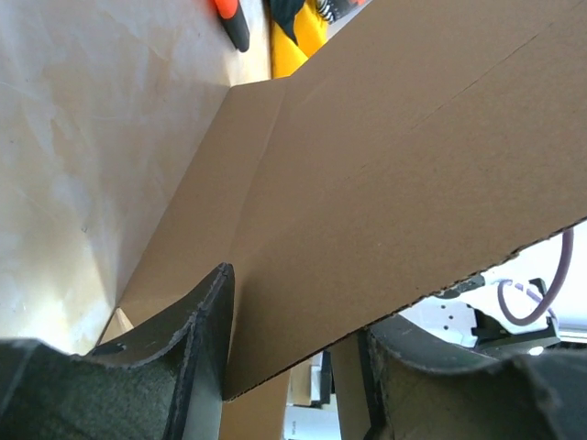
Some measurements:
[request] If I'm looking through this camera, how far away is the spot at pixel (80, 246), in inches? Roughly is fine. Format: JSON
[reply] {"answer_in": 6}
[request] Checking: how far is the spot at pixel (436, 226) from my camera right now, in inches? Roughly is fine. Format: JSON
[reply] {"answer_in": 4}
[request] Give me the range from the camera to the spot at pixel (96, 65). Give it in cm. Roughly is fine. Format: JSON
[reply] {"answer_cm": 17}
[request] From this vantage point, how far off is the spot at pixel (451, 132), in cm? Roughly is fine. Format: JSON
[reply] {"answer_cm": 11}
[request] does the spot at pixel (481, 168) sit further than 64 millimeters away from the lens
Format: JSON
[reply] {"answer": true}
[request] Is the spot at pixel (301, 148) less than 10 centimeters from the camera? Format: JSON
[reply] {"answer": false}
